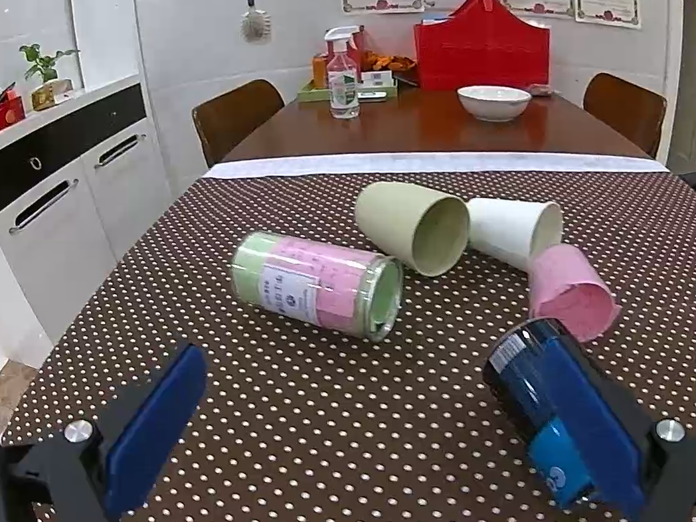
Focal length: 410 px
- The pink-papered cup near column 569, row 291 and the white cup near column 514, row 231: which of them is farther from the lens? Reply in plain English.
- Between the pink-papered cup near column 569, row 291 and the white cup near column 514, row 231, the more distant from the lens is the white cup.
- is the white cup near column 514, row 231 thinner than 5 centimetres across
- no
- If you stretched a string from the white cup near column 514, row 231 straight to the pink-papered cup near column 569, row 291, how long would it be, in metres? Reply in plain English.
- The 3D distance between the white cup near column 514, row 231 and the pink-papered cup near column 569, row 291 comes to 0.093 metres.
